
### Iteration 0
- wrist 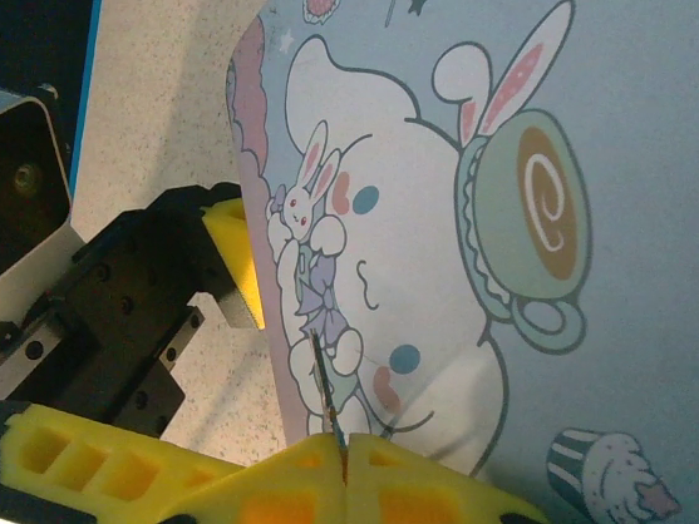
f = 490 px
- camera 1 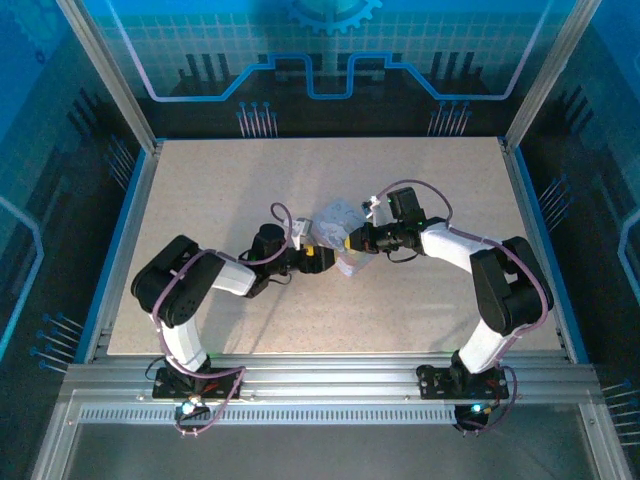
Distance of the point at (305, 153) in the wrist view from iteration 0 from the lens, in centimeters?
12.2
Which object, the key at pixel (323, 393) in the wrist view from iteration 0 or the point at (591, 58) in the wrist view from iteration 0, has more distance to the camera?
key at pixel (323, 393) in the wrist view from iteration 0

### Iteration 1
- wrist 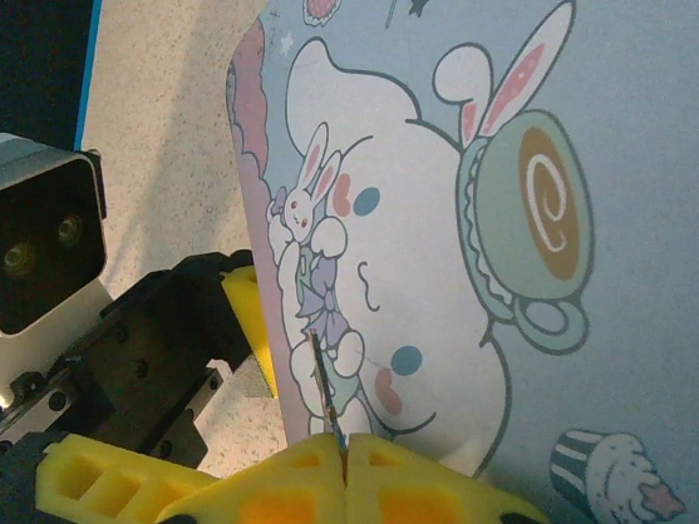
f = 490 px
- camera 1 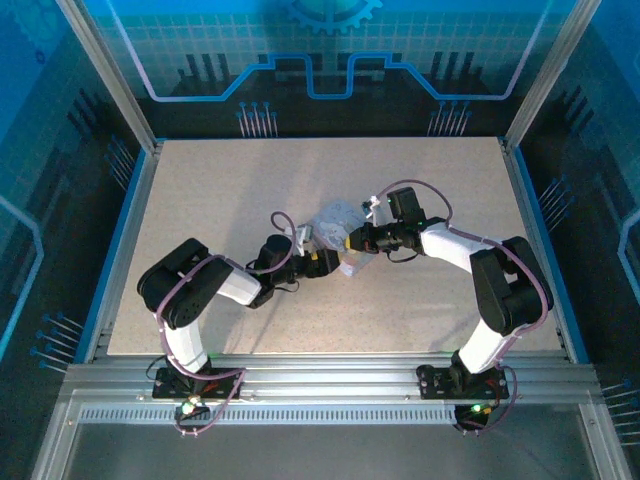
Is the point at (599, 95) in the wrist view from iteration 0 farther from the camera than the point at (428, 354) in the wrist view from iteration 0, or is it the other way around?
point at (428, 354) in the wrist view from iteration 0
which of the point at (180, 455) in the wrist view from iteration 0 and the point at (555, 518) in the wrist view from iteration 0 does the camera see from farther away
point at (180, 455) in the wrist view from iteration 0
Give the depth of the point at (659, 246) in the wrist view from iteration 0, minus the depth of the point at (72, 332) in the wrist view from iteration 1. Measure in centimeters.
-10.3
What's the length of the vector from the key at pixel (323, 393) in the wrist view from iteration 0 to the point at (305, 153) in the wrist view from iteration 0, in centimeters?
5.8
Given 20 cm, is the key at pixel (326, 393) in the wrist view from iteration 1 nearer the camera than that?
Yes.
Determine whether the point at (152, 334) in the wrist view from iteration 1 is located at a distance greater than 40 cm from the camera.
No.
